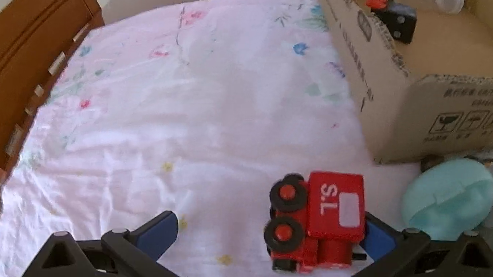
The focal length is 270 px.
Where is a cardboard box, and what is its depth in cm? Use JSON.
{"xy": [476, 78], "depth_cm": 10.5}
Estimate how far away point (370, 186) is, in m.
0.160
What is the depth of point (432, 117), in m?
0.127
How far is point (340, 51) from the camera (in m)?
0.215
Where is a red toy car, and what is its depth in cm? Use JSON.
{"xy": [314, 227], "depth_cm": 12.2}
